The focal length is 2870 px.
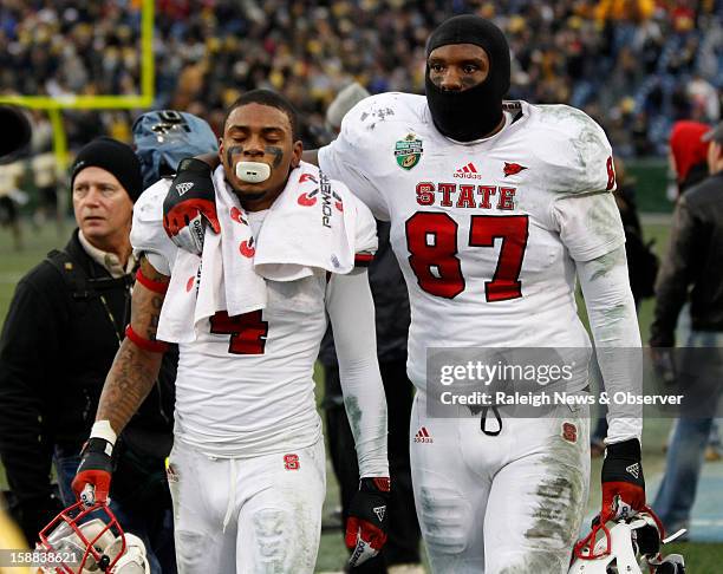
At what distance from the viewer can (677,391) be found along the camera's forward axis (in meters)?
13.3

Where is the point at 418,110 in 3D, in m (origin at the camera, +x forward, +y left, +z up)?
(8.05, -0.16, 0.50)

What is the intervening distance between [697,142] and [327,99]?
1477 inches

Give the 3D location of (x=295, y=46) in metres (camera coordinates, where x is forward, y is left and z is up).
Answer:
(59.91, 1.37, 5.02)

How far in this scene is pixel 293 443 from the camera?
24.1ft

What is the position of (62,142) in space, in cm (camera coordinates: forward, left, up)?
(4787, 500, 241)

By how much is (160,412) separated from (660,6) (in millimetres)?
48741

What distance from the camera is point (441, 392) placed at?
7.78 metres

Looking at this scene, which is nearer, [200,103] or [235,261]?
[235,261]

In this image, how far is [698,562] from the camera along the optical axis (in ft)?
38.5

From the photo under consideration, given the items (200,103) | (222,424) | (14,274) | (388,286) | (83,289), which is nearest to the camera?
(222,424)

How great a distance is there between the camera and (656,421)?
16641mm

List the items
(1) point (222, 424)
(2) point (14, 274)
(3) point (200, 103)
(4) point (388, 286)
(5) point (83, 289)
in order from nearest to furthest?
1. (1) point (222, 424)
2. (5) point (83, 289)
3. (4) point (388, 286)
4. (2) point (14, 274)
5. (3) point (200, 103)

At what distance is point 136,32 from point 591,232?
54.0 meters

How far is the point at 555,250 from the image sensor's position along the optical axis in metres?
7.69

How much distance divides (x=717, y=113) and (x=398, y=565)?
36.8 meters

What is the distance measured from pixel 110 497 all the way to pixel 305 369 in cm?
165

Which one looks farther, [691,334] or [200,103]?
[200,103]

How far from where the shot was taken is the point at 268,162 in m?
7.48

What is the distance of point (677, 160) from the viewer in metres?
15.3

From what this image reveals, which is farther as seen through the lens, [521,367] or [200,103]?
[200,103]

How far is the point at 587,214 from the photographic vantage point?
24.9 ft

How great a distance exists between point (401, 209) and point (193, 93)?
144 feet
